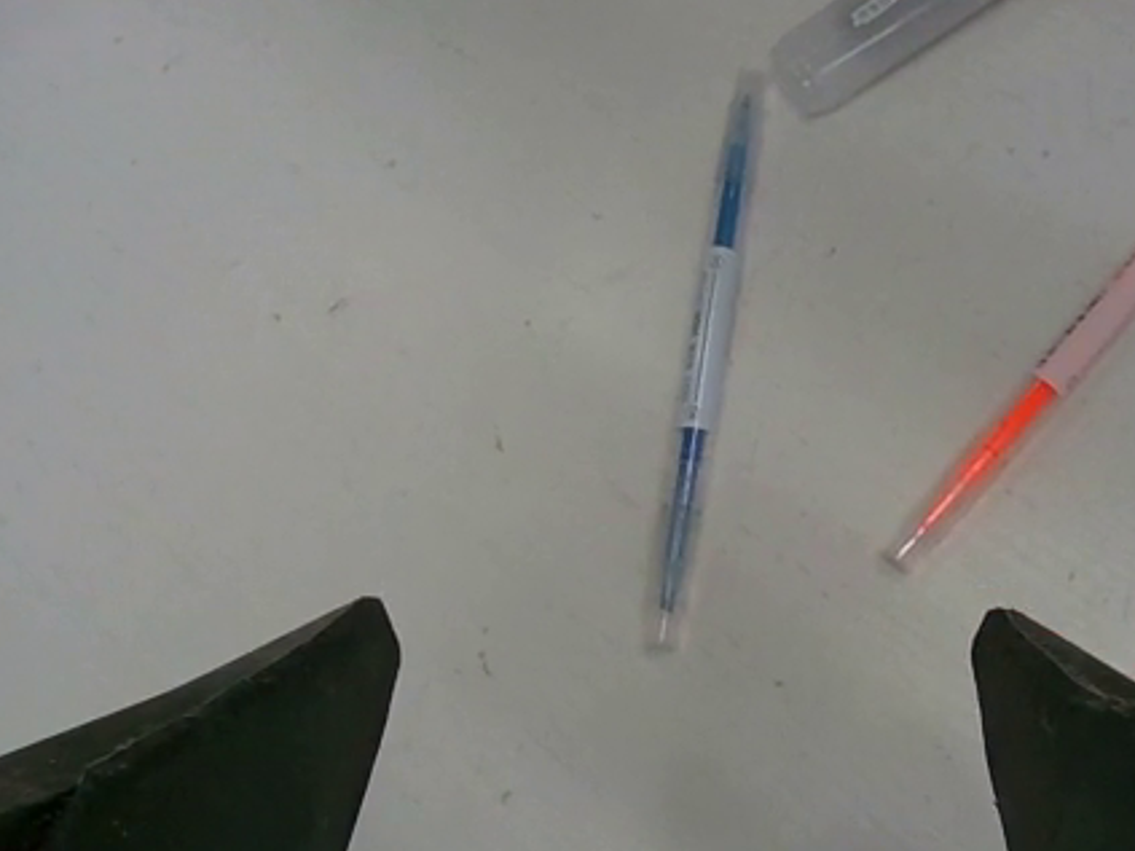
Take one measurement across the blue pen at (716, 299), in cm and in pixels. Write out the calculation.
True span ≈ 15.7 cm
Edges: (661, 646), (752, 73)
Span in pixels = √((752 − 661)² + (646 − 73)²) = 580 px
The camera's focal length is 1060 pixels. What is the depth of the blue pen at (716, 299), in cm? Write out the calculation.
Depth = focal length × true span ÷ span in pixels = 1060 × 15.7 ÷ 580 = 28.7 cm
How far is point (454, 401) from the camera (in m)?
0.282
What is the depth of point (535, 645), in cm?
26.2
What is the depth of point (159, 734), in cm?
9.4
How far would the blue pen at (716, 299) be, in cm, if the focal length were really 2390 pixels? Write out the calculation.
Depth = focal length × true span ÷ span in pixels = 2390 × 15.7 ÷ 580 = 64.7 cm
